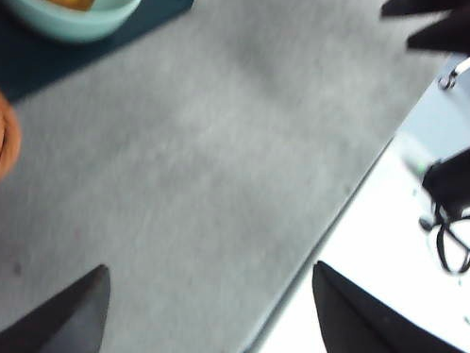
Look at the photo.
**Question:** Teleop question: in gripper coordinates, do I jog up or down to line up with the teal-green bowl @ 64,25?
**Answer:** Move up.

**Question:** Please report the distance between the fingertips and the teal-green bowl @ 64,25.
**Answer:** Around 27.0 cm to the teal-green bowl @ 64,25.

